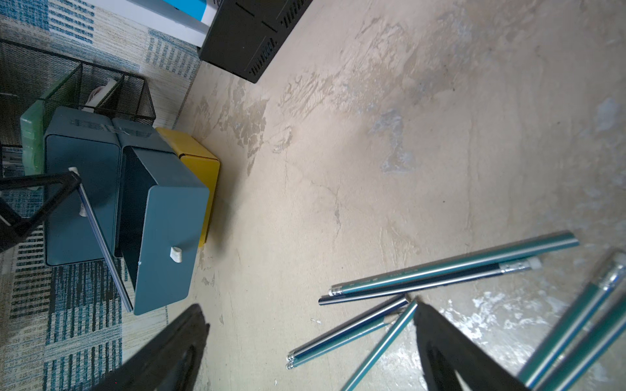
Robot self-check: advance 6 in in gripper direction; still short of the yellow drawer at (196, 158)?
yes
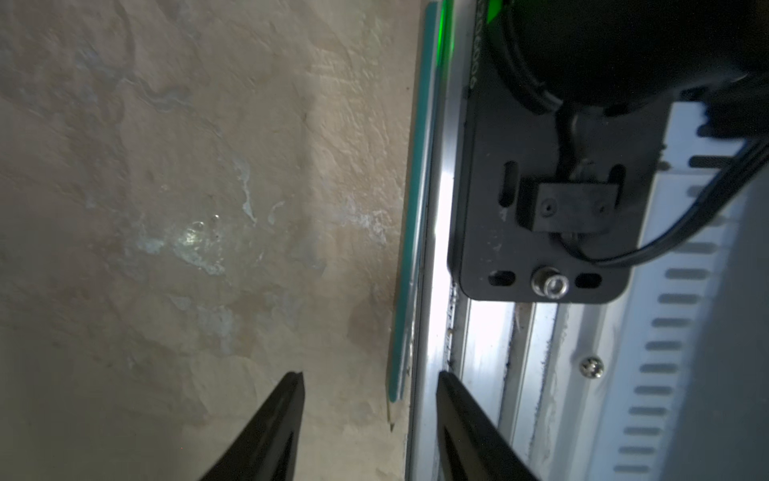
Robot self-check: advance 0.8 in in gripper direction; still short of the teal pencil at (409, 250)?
yes
